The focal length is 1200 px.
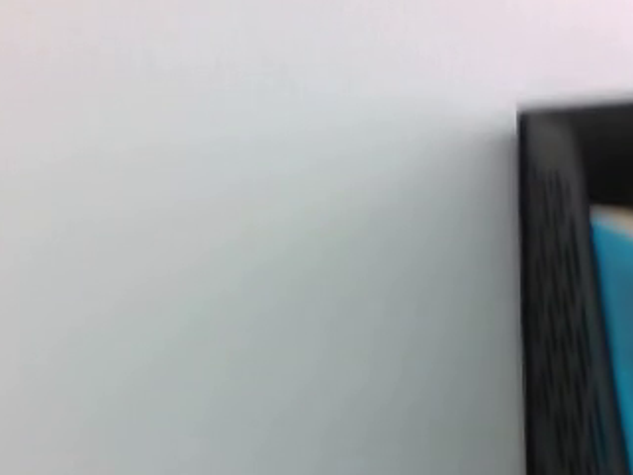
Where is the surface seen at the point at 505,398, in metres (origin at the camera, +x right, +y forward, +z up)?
(0.096, 0.613, -0.082)

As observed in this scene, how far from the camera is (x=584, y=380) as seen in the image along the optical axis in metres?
0.506

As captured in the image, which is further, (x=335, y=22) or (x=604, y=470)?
(x=335, y=22)

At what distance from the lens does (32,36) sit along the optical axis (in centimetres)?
55.7

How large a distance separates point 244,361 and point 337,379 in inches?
1.89

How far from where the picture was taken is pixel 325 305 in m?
0.595

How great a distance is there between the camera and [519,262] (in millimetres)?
599

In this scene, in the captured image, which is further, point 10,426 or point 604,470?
point 10,426

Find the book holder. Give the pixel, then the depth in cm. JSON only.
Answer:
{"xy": [572, 422], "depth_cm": 52.9}

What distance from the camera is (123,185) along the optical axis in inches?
22.58

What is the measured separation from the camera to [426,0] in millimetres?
571

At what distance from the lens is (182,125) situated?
571mm

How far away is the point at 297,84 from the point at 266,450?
0.605 feet

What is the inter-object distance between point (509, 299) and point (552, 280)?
0.068 m

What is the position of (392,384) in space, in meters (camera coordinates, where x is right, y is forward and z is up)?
(0.039, 0.606, -0.074)

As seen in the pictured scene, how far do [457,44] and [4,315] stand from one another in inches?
9.94

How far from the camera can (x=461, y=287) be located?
0.600 metres
